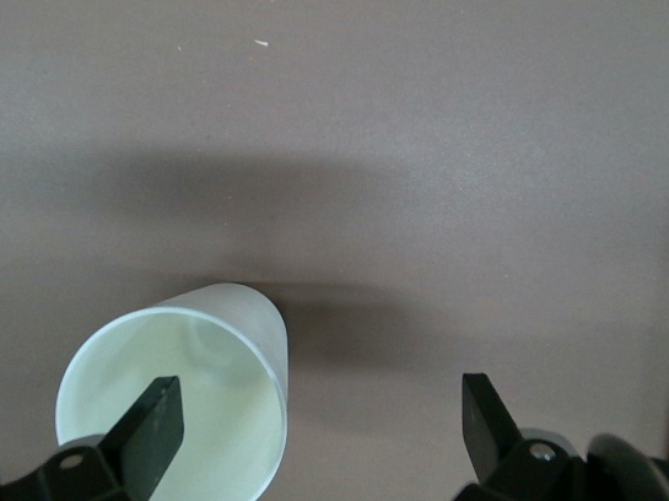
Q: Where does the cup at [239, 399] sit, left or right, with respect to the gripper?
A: Left.
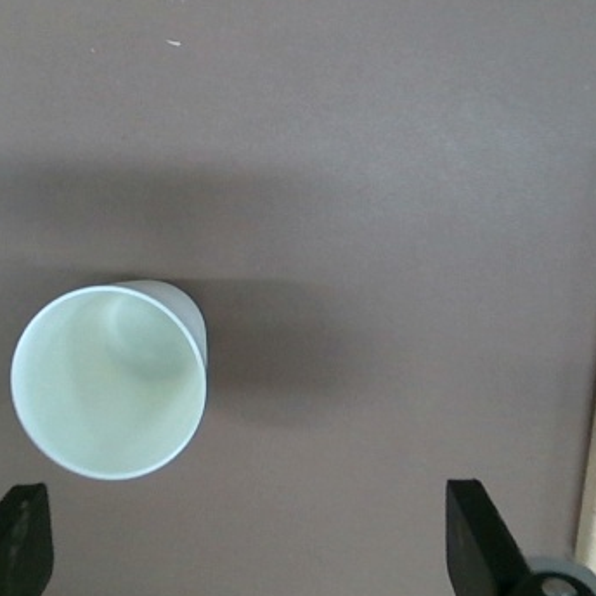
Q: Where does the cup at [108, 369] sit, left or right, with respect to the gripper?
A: Left.
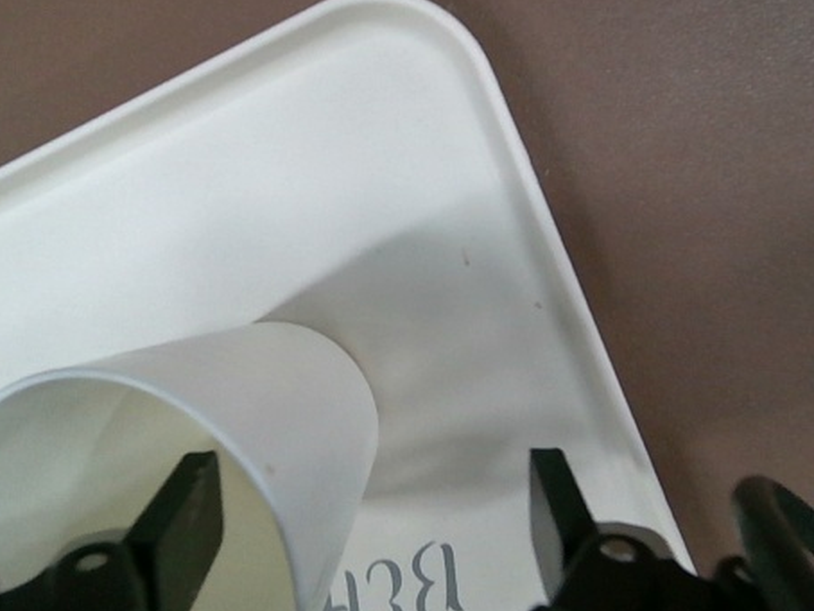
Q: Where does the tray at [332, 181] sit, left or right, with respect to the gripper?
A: Left.
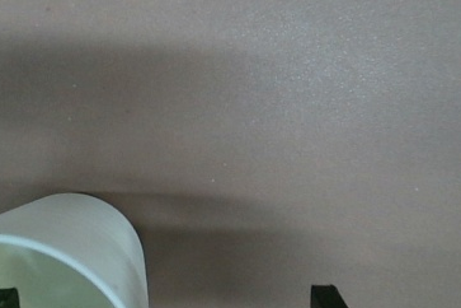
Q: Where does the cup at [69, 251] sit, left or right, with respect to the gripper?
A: Left.
